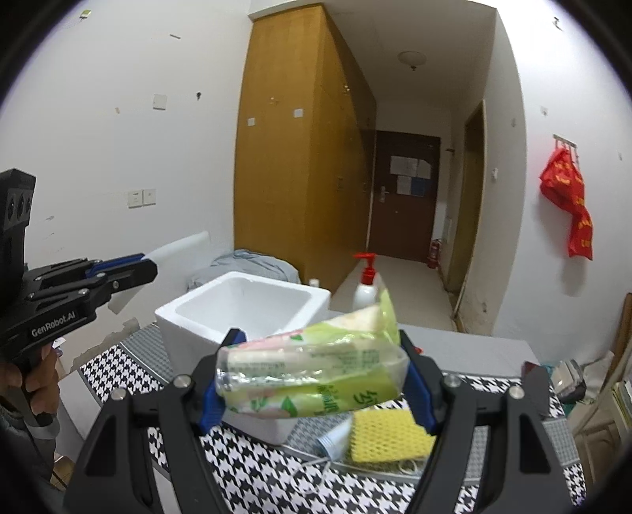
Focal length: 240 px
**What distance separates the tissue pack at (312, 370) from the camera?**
About 0.3 feet

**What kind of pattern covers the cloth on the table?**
The cloth has a black and white houndstooth pattern with grey sections.

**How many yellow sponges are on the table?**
One

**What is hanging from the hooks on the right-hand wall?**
A red bag

